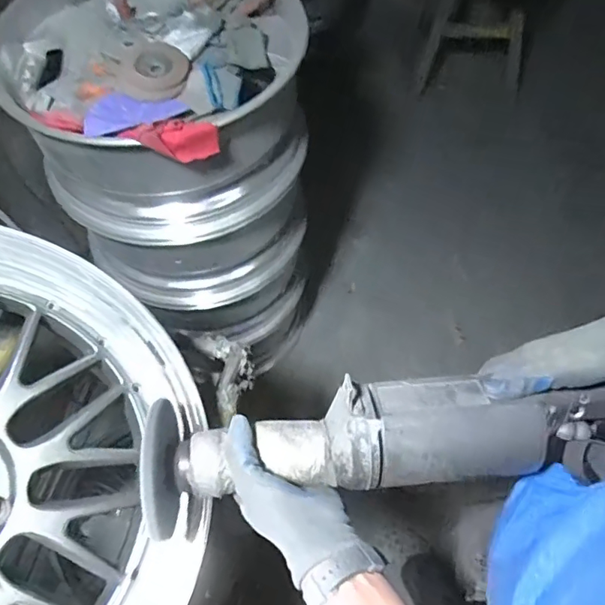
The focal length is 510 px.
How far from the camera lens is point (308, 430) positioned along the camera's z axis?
19.45 inches

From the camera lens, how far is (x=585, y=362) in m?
0.446

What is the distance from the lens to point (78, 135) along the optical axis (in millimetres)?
685

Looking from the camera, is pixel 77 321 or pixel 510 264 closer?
pixel 77 321

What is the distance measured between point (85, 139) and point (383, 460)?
22.37 inches

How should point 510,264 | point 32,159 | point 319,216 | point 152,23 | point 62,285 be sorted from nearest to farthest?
point 62,285, point 152,23, point 32,159, point 319,216, point 510,264

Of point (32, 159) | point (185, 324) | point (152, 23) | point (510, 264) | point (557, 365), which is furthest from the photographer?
point (510, 264)

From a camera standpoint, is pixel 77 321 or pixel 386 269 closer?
pixel 77 321

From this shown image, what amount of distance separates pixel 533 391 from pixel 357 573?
0.739 ft

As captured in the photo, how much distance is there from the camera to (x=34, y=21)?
0.842 metres

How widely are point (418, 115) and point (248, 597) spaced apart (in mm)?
1665

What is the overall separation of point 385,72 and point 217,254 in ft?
3.737

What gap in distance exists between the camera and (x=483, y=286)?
1.717 m

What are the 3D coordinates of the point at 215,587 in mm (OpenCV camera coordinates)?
(-180, 592, 1051)

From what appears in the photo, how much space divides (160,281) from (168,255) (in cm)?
10.6

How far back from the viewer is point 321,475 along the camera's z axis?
1.587 ft

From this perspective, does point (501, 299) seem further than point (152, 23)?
Yes

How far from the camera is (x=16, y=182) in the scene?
3.288ft

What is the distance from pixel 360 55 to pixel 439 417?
1.564 metres

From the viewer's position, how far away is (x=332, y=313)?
5.208ft

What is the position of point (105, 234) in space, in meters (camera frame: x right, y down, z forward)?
(-0.344, -0.119, 0.884)

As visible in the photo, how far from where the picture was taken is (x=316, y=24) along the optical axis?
5.315 ft

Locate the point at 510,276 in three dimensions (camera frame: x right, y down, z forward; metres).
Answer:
(0.731, -0.091, 1.777)
